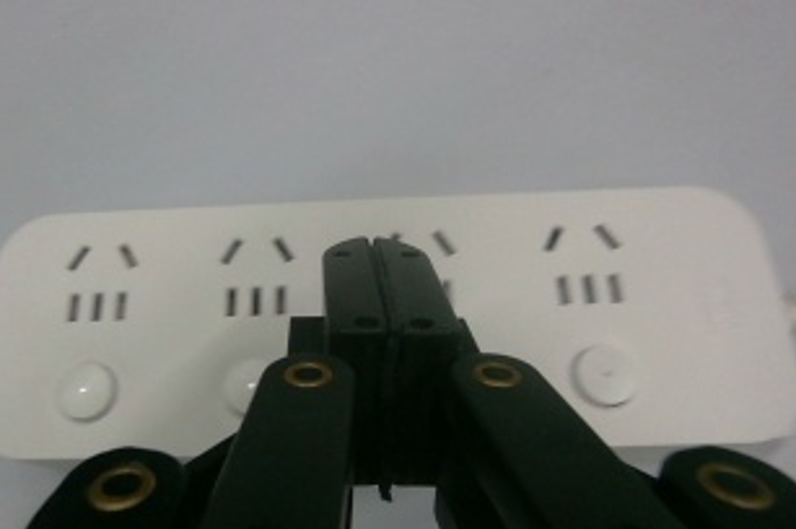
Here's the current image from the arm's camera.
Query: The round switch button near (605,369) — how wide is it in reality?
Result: I'd estimate 0.6 inches.
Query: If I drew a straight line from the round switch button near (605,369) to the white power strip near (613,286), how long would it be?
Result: It's about 0.9 inches.
